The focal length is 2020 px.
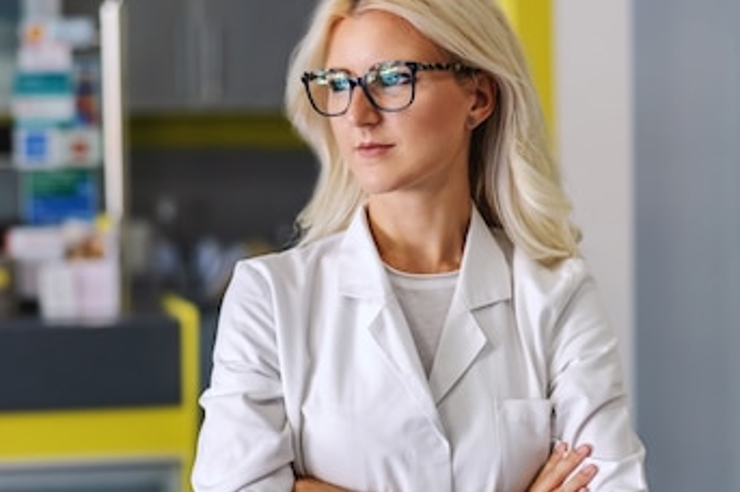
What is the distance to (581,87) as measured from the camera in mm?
4980

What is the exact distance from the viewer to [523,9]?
192 inches

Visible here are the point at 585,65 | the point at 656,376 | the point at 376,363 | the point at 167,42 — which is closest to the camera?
the point at 376,363

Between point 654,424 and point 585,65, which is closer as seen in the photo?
point 654,424

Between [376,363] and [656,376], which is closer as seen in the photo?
[376,363]

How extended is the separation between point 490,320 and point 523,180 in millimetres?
181

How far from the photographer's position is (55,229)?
474cm

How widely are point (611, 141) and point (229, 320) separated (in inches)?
118

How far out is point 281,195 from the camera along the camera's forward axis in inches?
282

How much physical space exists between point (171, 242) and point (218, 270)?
687 millimetres

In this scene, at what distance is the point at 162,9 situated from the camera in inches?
262

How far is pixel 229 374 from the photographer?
211cm

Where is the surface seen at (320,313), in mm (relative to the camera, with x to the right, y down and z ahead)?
(-52, 71, 2121)

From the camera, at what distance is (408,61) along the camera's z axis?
82.9 inches

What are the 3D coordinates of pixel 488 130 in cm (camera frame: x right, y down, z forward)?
(13, -13, 226)

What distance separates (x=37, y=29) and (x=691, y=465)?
1.93 metres

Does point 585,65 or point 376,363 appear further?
point 585,65

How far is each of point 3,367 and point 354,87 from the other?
2.44m

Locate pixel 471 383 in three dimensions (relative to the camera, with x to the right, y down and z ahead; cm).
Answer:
(10, 14, 209)

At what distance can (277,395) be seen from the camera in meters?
2.10

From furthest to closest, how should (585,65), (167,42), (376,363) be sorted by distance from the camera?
(167,42), (585,65), (376,363)

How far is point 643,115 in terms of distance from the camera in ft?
13.0

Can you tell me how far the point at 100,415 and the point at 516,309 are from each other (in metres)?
2.40
